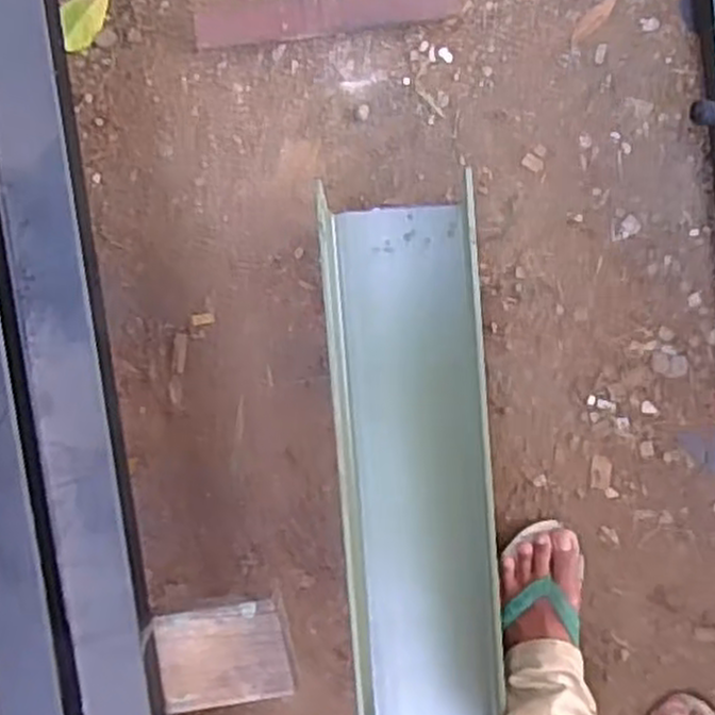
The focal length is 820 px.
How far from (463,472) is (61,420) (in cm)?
42.7

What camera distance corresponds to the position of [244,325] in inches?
36.85

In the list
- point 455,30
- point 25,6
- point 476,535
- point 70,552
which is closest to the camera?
point 25,6

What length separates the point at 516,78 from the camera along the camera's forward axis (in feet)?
2.758

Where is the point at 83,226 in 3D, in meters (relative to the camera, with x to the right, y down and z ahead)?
(-0.222, -0.109, 0.683)

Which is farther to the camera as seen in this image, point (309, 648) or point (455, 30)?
point (309, 648)

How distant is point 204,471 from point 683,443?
53.9cm

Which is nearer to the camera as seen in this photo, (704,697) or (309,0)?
(309,0)

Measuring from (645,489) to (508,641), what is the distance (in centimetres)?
22.1

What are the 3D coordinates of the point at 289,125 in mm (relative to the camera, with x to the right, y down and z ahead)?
(-73, -254, 881)

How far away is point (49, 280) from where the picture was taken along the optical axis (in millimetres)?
683

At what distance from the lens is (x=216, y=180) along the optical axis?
906 mm

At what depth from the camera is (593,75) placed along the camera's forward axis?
2.732 feet

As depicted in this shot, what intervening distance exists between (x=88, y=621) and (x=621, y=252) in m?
0.619

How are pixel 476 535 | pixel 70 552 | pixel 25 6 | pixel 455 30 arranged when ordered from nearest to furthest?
pixel 25 6, pixel 70 552, pixel 455 30, pixel 476 535

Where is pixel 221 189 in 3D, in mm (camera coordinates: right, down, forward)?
(-149, -186, 908)

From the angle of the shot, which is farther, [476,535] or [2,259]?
[476,535]

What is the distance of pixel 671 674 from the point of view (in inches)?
37.69

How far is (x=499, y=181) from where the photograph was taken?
2.832 ft

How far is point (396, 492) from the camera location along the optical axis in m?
0.927

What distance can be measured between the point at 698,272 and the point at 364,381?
1.253ft

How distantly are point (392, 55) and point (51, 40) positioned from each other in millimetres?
345

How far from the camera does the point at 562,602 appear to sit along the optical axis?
0.892 meters
